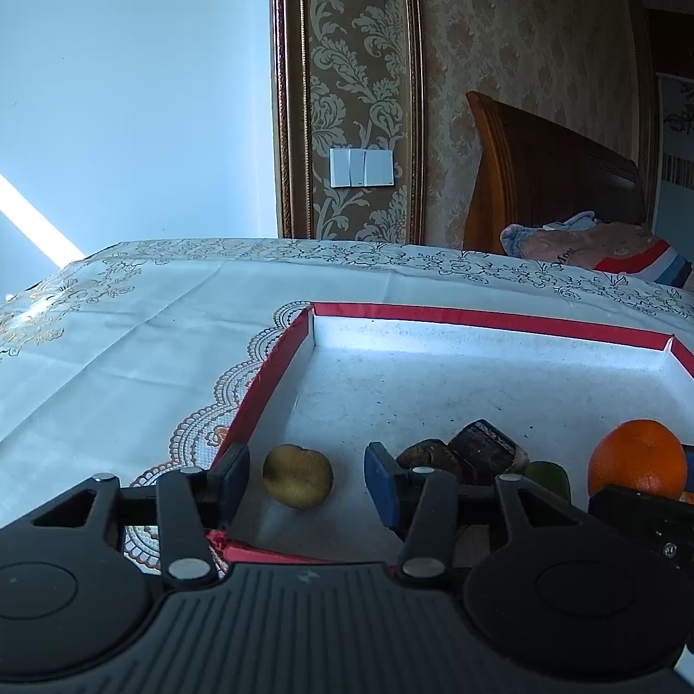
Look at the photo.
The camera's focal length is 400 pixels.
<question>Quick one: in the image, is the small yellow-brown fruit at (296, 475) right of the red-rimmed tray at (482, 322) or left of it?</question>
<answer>Left.</answer>
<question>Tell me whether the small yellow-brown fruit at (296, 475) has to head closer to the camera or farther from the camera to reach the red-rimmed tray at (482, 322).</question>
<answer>Farther.</answer>
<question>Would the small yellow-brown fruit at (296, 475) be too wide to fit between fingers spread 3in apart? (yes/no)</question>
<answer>No.</answer>
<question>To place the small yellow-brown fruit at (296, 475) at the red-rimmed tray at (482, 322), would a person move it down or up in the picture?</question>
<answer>Up.</answer>
